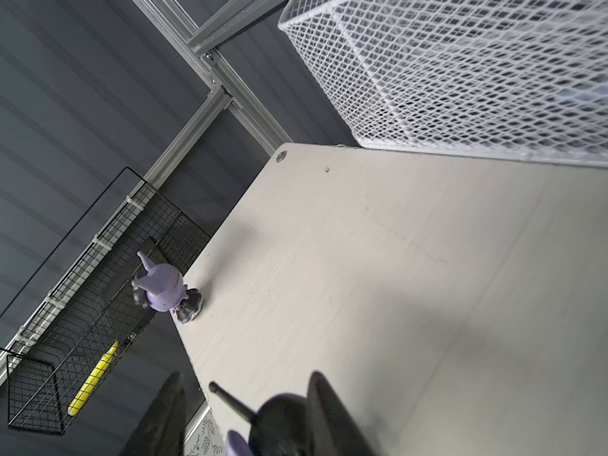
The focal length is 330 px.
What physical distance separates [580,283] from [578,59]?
7.3 centimetres

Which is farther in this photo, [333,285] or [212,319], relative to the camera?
[212,319]

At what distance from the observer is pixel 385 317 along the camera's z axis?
6.76 inches

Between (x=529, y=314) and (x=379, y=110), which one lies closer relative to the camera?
(x=529, y=314)

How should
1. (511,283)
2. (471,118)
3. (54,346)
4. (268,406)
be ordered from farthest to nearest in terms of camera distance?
(54,346) > (471,118) > (511,283) > (268,406)

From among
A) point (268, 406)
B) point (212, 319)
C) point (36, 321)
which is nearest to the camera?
point (268, 406)

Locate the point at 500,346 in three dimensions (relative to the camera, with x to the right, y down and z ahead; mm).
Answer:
(70, 40, 139)

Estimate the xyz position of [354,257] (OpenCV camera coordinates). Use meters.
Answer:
(0.028, 0.015, 0.204)

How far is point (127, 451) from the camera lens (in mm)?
60

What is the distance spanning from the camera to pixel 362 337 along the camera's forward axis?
0.567ft

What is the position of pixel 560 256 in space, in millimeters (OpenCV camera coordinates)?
(95, 9, 144)

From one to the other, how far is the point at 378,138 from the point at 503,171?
0.085 metres

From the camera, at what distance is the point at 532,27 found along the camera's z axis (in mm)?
122

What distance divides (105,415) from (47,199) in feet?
1.445

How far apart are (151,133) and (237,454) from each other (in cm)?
57.2

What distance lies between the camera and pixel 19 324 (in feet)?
1.672

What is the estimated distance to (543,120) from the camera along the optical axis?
15.3 centimetres

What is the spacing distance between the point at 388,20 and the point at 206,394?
22.5 cm

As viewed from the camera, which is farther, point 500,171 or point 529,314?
point 500,171

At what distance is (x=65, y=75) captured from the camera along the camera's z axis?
0.463m

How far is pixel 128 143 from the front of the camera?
21.42 inches

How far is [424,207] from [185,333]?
0.663ft

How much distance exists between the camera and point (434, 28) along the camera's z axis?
0.139 metres
